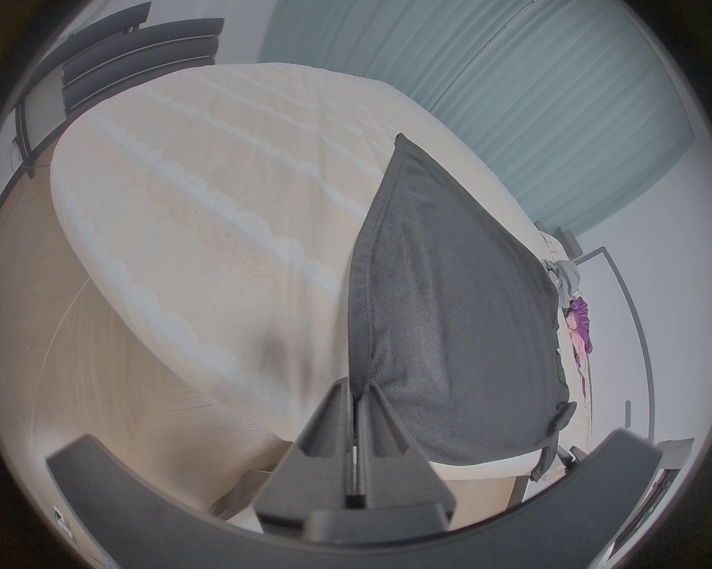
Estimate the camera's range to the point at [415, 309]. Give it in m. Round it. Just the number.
0.15
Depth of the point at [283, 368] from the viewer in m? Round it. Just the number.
0.09
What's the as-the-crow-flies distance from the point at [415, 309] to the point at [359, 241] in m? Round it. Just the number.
0.07
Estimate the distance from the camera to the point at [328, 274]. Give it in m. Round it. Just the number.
0.13
